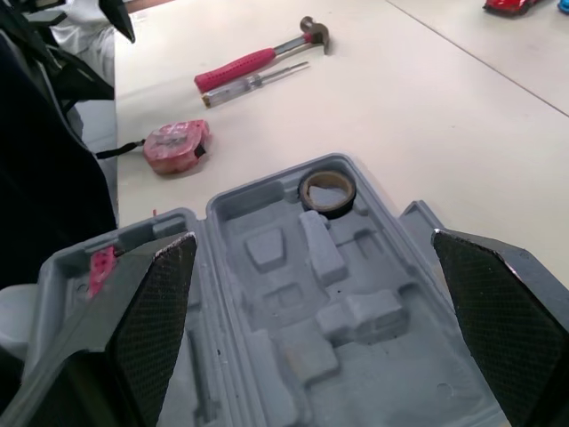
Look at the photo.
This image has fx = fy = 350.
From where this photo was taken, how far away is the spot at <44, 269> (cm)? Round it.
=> Roughly 26 centimeters.
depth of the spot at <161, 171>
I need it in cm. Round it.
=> Roughly 32 centimeters.
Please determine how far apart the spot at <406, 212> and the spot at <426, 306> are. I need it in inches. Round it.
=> Roughly 2 inches.
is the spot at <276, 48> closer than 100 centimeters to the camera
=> Yes.
